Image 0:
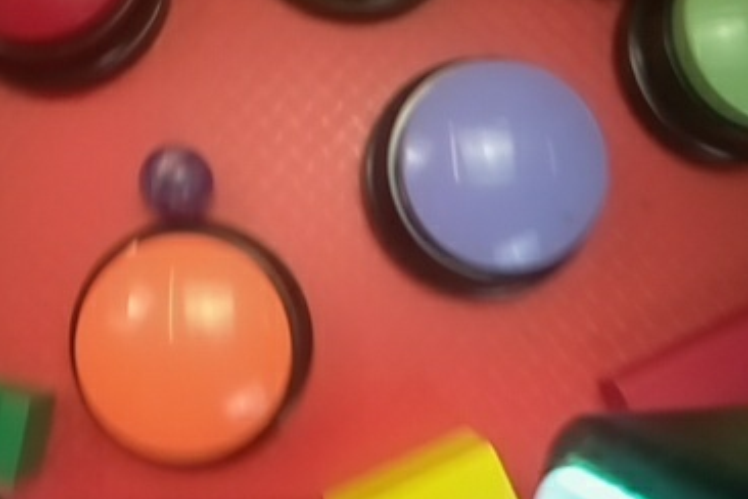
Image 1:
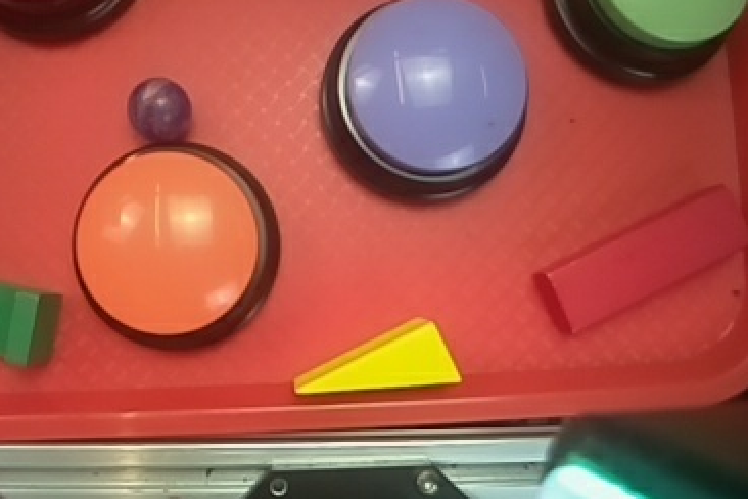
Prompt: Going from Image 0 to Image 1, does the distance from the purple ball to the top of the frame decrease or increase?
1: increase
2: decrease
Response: 2: decrease

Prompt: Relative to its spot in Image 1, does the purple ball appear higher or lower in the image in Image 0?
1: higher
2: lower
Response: 2: lower

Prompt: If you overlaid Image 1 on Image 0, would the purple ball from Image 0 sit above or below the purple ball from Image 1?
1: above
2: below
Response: 2: below

